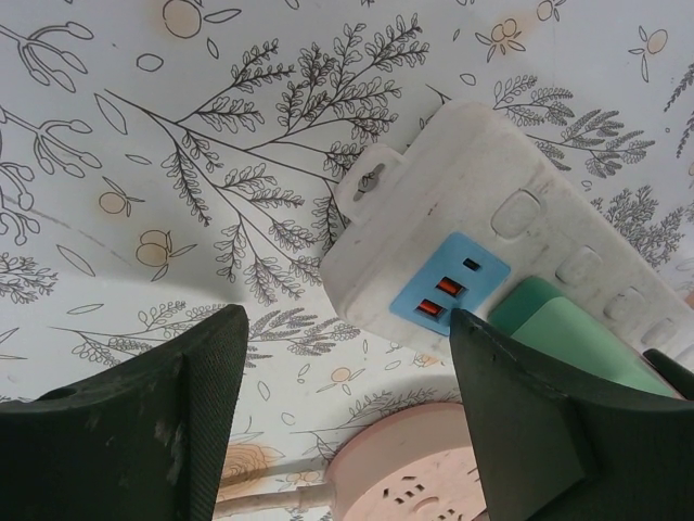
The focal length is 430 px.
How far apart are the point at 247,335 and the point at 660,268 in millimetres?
221

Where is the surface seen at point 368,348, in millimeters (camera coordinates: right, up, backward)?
(11, -39, -191)

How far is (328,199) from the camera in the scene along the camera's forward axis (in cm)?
14.6

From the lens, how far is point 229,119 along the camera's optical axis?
0.122 meters

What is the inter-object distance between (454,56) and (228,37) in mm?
69

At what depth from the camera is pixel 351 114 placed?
132 millimetres

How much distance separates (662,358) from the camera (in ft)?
0.514

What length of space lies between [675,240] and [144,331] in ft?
0.835

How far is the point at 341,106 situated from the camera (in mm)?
130

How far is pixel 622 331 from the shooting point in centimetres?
17.9

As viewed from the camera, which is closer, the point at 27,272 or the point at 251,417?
the point at 27,272

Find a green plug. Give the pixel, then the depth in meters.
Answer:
[565,327], 0.132 meters

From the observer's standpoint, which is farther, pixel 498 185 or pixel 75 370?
pixel 75 370

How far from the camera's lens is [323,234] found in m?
0.152

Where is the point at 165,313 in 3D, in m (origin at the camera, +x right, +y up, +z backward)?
(-0.063, -0.018, -0.150)

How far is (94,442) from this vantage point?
0.061 metres

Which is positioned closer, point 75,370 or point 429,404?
point 75,370

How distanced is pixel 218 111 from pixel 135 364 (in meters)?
0.072
